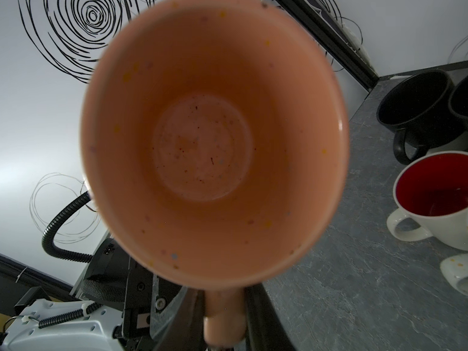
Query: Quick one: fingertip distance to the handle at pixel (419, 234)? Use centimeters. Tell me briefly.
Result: Around 31.8 centimetres, I'd say.
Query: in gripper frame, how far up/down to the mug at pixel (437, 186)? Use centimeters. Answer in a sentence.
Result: Move 5.5 centimetres down.
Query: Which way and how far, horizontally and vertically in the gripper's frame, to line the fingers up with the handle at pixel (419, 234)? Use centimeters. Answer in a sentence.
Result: Move 26.4 centimetres right and 10.8 centimetres down.
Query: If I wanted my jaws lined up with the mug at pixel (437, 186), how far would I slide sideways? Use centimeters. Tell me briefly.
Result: From here, 29.0 centimetres right.
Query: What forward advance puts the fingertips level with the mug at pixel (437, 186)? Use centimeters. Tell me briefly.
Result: Close to 16.8 centimetres.
